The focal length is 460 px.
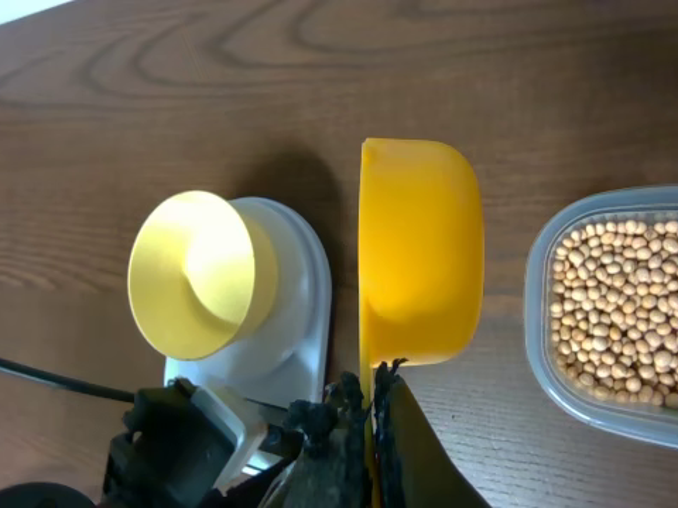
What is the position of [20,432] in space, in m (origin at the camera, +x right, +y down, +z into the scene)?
(-0.360, 0.202, 0.528)

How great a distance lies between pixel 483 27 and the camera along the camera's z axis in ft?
1.084

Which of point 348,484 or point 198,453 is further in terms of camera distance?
point 198,453

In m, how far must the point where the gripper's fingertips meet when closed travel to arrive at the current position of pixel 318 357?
0.251

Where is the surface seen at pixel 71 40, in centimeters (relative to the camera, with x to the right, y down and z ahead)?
(-32.1, -25.7, 55.6)

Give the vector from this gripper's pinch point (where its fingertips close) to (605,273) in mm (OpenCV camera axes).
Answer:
(136, -24, 139)

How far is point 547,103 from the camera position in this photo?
305 mm

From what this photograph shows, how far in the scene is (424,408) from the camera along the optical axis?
324 mm

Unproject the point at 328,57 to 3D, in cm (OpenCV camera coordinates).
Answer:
(-0.9, -16.7, 38.8)

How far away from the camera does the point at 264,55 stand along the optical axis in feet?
1.373

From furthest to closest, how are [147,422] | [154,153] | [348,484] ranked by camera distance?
1. [154,153]
2. [147,422]
3. [348,484]

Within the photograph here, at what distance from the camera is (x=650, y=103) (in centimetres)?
27.7

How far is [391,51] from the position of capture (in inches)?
14.25

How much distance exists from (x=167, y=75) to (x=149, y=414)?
0.364m

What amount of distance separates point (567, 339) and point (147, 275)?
0.957 ft

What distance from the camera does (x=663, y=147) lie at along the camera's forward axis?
0.890 ft

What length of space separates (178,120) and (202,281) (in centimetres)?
18.7

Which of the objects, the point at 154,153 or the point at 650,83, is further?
the point at 154,153

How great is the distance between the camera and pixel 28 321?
0.542 metres

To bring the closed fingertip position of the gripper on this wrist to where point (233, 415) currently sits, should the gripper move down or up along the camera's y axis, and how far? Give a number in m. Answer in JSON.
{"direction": "down", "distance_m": 0.052}

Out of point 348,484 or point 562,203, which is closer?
point 348,484

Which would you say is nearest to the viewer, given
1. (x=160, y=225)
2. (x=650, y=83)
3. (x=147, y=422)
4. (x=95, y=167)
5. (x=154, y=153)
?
(x=147, y=422)

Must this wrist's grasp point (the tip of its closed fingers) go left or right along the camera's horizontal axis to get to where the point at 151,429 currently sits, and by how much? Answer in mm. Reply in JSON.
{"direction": "left", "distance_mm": 103}

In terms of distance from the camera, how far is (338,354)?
35.8 centimetres

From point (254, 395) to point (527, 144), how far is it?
10.86 inches

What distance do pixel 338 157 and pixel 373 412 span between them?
0.313 metres

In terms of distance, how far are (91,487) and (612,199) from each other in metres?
0.529
